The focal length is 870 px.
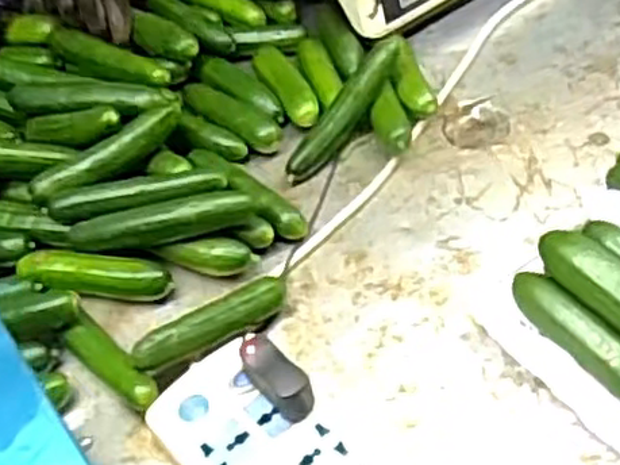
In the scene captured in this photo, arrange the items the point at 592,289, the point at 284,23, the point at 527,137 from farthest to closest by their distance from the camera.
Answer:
the point at 284,23 → the point at 527,137 → the point at 592,289

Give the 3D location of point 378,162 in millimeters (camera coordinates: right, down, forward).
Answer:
(59, -60, 749)

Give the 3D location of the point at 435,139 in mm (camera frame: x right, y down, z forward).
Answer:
(108, -80, 752)

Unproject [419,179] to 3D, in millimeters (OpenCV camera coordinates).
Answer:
(91, -44, 723)

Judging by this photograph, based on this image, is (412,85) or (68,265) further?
(412,85)

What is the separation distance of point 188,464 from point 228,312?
0.11 meters

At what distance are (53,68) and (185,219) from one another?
0.29 m

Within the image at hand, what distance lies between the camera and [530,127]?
75.4 centimetres

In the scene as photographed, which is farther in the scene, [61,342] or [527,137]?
[527,137]

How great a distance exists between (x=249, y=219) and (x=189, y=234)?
1.85 inches

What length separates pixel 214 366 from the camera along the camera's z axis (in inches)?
23.46

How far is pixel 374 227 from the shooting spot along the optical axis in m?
0.70

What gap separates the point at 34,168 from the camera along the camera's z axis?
73.2 cm

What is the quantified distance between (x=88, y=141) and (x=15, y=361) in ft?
1.09

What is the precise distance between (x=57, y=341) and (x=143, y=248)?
9.5 centimetres

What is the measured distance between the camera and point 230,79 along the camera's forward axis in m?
0.80

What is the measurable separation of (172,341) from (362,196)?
0.695 feet

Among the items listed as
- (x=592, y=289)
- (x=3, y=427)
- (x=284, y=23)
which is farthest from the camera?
(x=284, y=23)

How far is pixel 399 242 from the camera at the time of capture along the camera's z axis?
0.69 metres

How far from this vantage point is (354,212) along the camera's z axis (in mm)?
713

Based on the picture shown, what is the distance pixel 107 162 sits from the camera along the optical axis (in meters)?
0.71

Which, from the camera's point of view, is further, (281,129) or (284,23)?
(284,23)

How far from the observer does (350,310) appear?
65.3 centimetres
